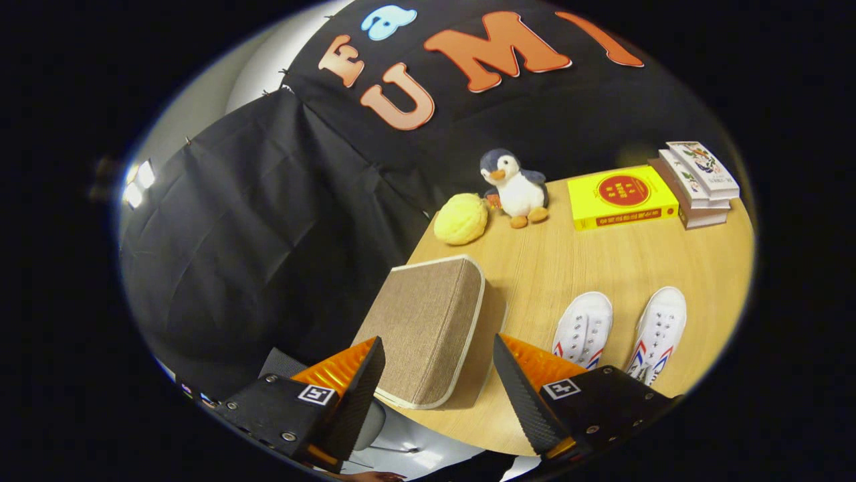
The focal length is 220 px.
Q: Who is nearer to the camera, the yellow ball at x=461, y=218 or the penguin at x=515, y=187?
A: penguin
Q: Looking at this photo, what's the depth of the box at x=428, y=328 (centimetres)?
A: 27.5
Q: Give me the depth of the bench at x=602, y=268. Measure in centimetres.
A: 32.7
